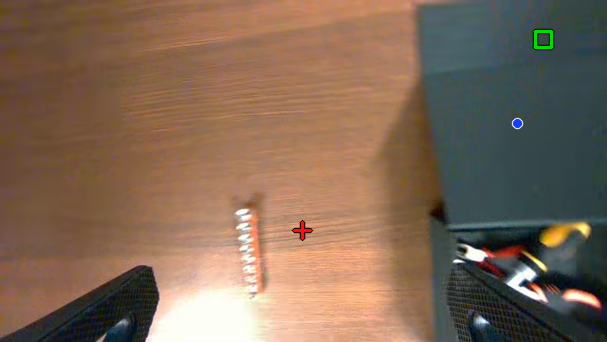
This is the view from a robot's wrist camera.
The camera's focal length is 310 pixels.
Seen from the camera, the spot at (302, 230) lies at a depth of 39 centimetres.
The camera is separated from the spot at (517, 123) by 31 centimetres.
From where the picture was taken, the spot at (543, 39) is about 34 centimetres away.
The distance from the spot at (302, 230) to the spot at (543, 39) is 35 centimetres.
